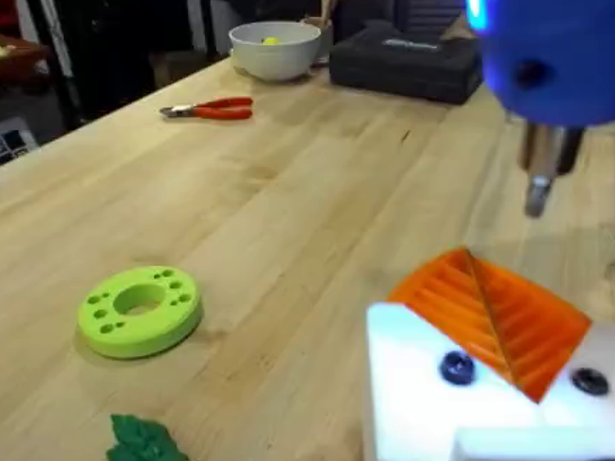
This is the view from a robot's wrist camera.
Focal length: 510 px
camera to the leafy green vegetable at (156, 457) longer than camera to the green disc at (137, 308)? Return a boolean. False
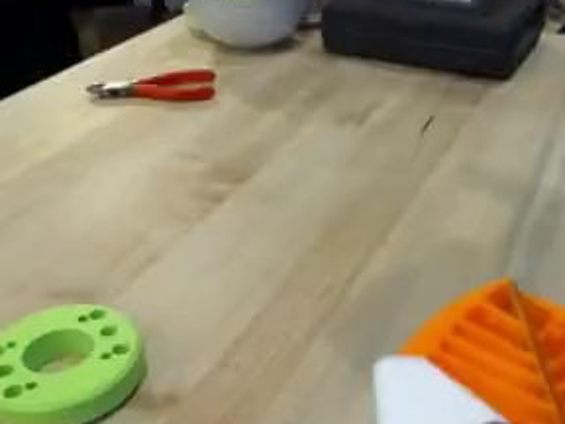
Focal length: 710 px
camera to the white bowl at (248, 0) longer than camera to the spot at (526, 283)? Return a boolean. True
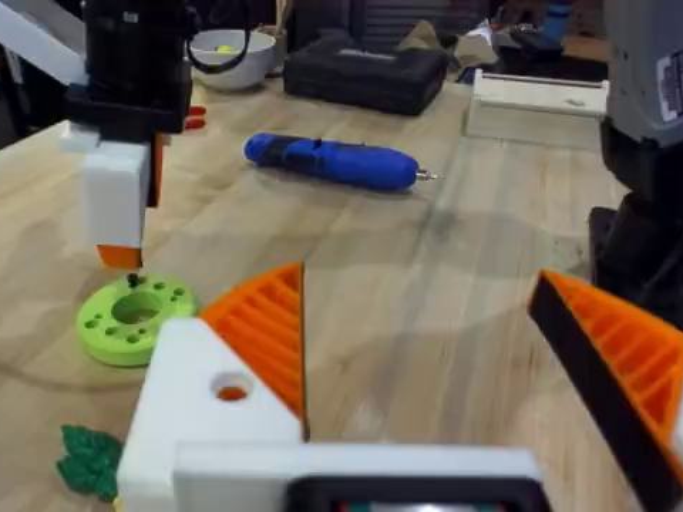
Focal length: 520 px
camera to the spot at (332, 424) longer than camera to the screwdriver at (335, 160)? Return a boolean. False
